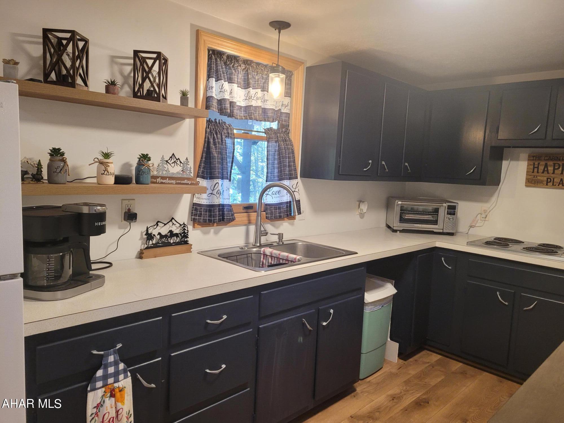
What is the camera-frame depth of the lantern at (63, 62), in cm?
176.2
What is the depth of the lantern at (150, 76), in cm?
208.6
